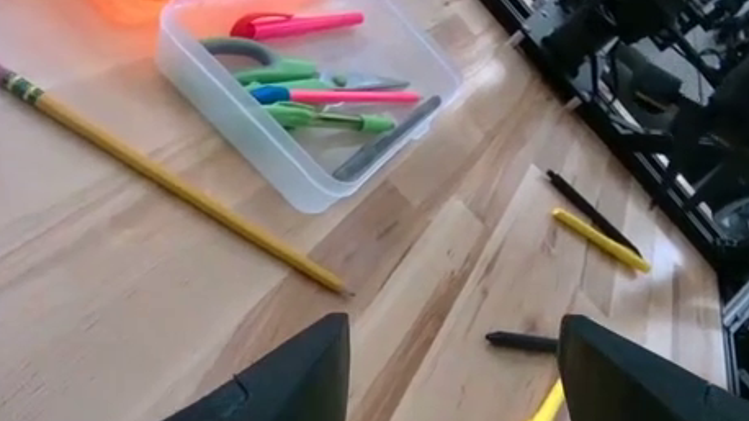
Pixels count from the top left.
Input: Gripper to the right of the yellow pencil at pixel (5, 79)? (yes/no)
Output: yes
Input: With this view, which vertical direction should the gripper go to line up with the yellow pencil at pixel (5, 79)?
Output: up
